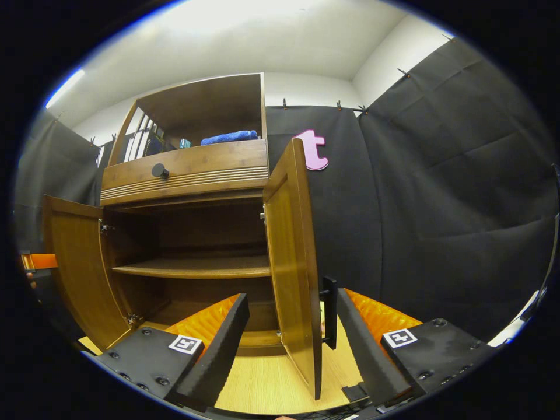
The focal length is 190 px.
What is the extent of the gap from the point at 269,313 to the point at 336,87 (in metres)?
2.380

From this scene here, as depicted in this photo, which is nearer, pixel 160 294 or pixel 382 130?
pixel 160 294

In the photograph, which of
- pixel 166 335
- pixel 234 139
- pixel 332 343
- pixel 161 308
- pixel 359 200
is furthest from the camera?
pixel 359 200

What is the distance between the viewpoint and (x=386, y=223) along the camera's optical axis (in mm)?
977

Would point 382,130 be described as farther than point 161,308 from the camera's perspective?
Yes

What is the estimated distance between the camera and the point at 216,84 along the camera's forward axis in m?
0.545

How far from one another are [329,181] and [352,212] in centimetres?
24.8

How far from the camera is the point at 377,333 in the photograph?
0.069 metres

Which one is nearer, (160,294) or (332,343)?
(332,343)

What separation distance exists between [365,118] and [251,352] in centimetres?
164.6

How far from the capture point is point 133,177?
0.416 m

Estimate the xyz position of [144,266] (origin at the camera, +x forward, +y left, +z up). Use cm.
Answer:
(48.1, 46.1, -21.1)

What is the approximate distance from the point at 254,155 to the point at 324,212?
0.667 meters

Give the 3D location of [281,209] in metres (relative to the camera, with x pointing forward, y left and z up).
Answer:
(0.299, -0.002, 0.001)

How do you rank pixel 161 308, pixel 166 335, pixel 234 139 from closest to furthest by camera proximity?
pixel 166 335 → pixel 234 139 → pixel 161 308

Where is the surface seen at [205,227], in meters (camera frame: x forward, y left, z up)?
(0.778, 0.335, -0.088)

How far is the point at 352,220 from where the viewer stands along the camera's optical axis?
1030mm

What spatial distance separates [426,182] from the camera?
2.375 feet

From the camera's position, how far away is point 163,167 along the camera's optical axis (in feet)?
1.328

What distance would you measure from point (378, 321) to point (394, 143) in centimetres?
117.2

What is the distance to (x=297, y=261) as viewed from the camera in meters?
0.219

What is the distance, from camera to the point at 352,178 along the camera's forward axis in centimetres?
106.6

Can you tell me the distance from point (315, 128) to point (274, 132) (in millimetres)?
274
